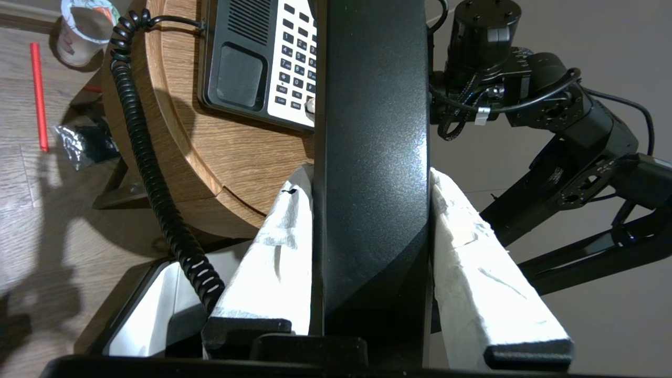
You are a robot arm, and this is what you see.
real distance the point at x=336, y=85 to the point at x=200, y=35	31.7 centimeters
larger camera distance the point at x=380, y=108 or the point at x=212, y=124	the point at x=212, y=124
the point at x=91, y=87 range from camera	77.4 centimeters
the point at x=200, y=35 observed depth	34.4 centimeters
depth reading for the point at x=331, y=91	9.5 centimeters
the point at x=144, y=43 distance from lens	31.0 centimeters
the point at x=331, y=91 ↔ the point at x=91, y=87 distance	92.3 centimeters
